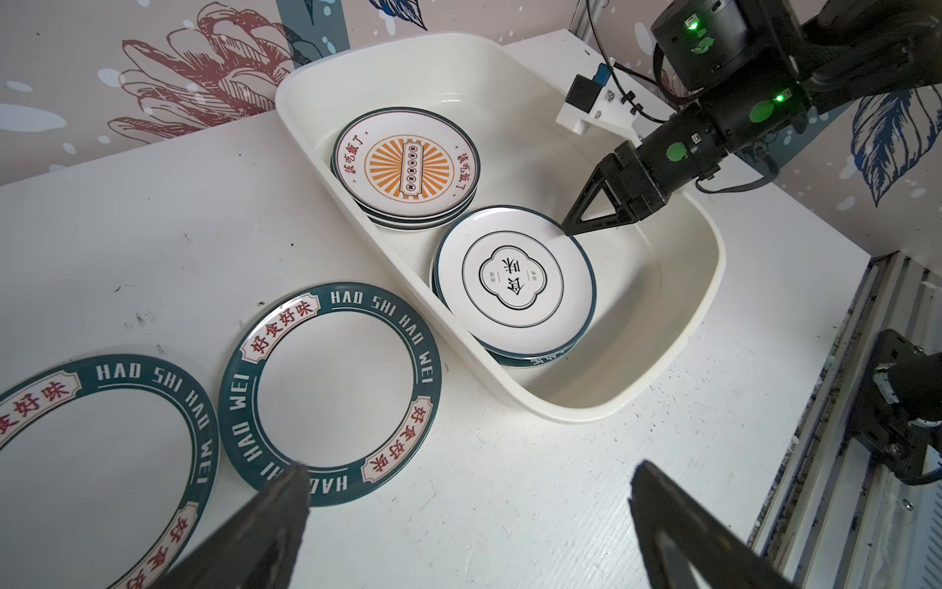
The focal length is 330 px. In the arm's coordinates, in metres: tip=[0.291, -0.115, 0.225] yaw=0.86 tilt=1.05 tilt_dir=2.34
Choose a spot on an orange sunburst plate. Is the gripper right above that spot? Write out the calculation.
Orange sunburst plate: at (407, 166)
Where the gripper would land: (426, 503)
Error right in the picture ≈ -0.047 m
Error up in the picture ≈ 0.344 m
Picture right, in the arm's axes = (cos(yaw), sin(yaw)) = (cos(0.86), sin(0.86)) = (0.652, 0.758)
Picture up, in the arm's axes = (-sin(yaw), cos(yaw)) = (-0.758, 0.652)
Move = error right × picture right + error up × picture up = -0.047 × (0.652, 0.758) + 0.344 × (-0.758, 0.652) = (-0.291, 0.189) m
New position = tip + move = (0.291, -0.115) + (-0.291, 0.189) = (0.000, 0.074) m
Distance to move = √((-0.291)² + 0.189²) = 0.347 m
Lined up (within 0.02 m)? 0.347 ≥ 0.02, so no
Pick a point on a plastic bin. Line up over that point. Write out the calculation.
Plastic bin: at (663, 306)
Where the gripper would land: (426, 503)
Error right in the picture ≈ 0.259 m
Error up in the picture ≈ 0.179 m
Picture right, in the arm's axes = (cos(yaw), sin(yaw)) = (cos(0.86), sin(0.86)) = (0.652, 0.758)
Picture up, in the arm's axes = (-sin(yaw), cos(yaw)) = (-0.758, 0.652)
Move = error right × picture right + error up × picture up = 0.259 × (0.652, 0.758) + 0.179 × (-0.758, 0.652) = (0.033, 0.313) m
New position = tip + move = (0.291, -0.115) + (0.033, 0.313) = (0.324, 0.198) m
Distance to move = √(0.033² + 0.313²) = 0.315 m
Already lined up (within 0.02 m)? 0.315 ≥ 0.02, so no
